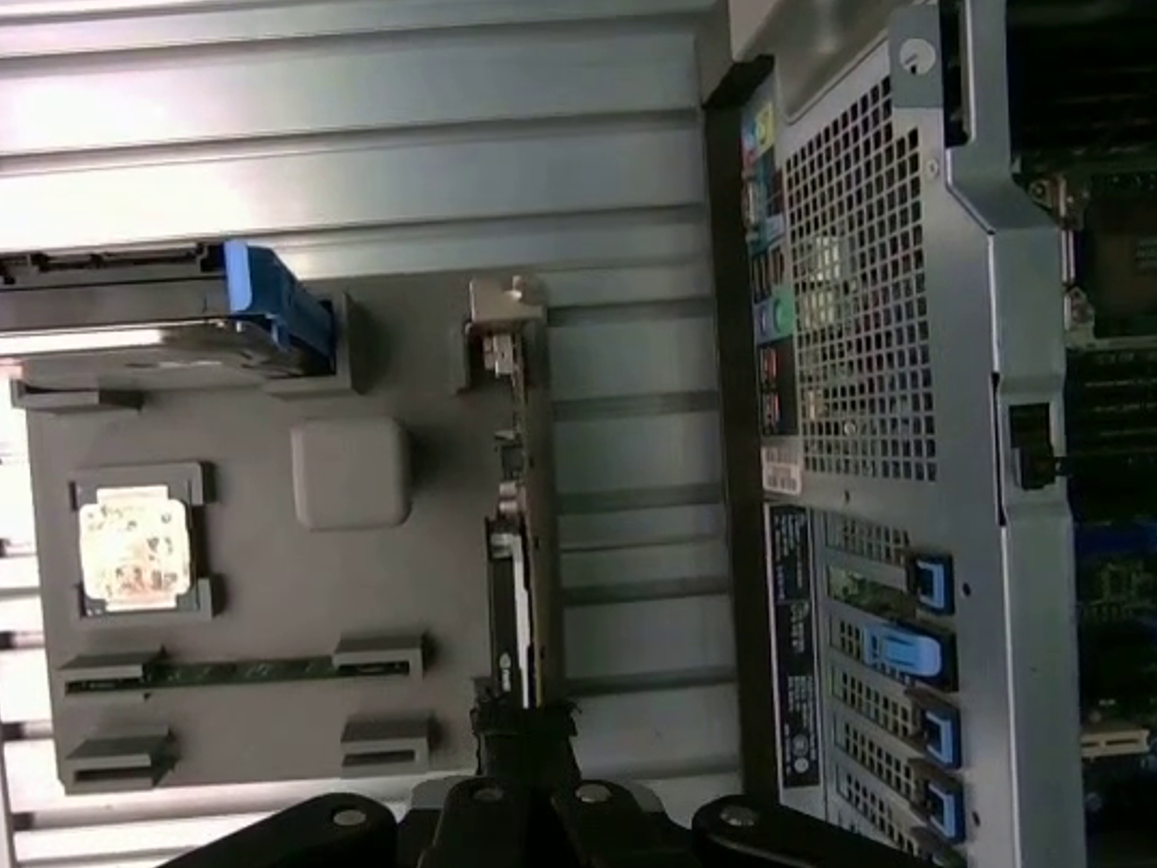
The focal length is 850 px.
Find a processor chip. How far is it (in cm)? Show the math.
Location: (136, 535)
Edges: (131, 488), (139, 610)
Size in pixels = √((139 − 131)² + (610 − 488)²) = 122 px
True size ≈ 5.0 cm
Distance from the camera = focal length × true size / size in pixels = 850 × 5.0 / 122 = 34.8 cm
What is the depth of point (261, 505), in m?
0.354
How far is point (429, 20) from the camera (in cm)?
35.0
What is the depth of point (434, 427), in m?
0.356
